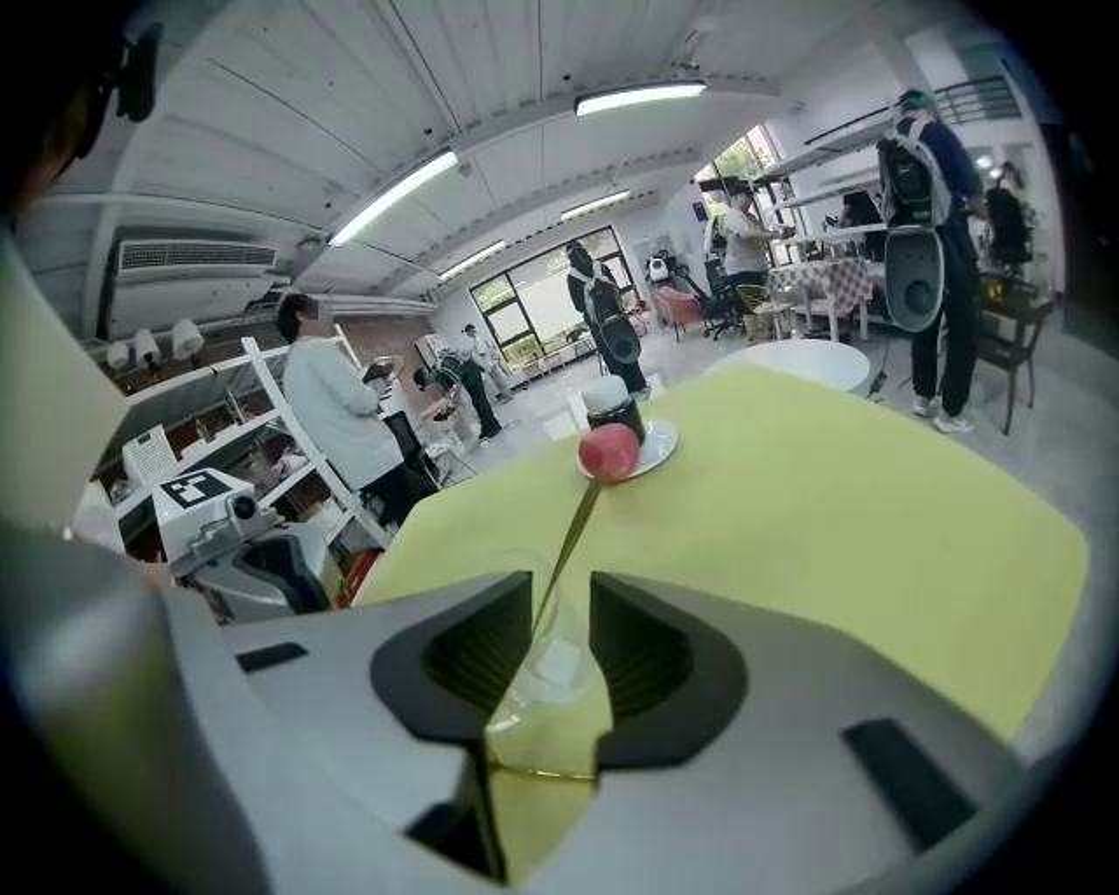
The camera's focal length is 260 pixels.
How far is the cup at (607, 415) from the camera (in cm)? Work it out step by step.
True size ≈ 7.2 cm
Endpoints: (587, 422), (637, 405)
Size in pixels = √((637 - 587)² + (422 - 405)²) = 53 px
Distance from the camera = focal length · true size / size in pixels = 260 · 7.2 / 53 = 35.3 cm
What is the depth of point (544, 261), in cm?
390.3
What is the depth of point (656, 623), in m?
0.065
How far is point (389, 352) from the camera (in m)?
3.253
